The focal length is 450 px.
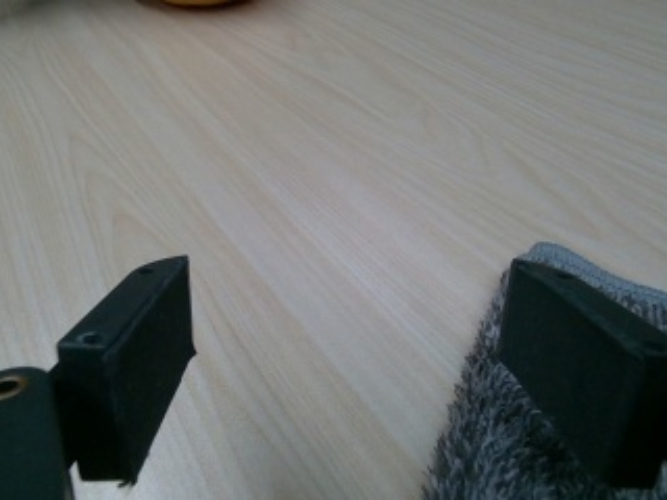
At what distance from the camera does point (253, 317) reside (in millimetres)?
174

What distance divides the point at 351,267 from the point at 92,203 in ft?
0.438

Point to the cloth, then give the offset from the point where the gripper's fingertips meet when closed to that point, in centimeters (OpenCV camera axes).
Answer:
[486,438], offset (4.2, 4.7, 1.8)

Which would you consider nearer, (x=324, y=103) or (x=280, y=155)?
(x=280, y=155)

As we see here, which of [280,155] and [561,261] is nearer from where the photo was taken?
[561,261]

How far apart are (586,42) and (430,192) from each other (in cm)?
20.8

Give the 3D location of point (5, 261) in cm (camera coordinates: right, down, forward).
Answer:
(-14.7, 0.5, 19.1)

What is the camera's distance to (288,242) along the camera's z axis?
20.1 centimetres

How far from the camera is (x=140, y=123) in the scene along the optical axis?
26.5cm

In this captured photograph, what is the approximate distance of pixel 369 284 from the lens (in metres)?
0.186

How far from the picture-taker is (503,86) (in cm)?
29.1

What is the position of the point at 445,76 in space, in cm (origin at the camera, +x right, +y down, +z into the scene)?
(7.2, -11.3, 30.0)

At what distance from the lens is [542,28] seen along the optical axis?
0.348 m

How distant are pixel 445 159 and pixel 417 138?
0.073 ft

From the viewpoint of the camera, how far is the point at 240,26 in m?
0.359

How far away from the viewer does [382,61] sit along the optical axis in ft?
1.036

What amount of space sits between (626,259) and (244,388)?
6.43 inches

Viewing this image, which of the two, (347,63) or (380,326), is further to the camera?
(347,63)
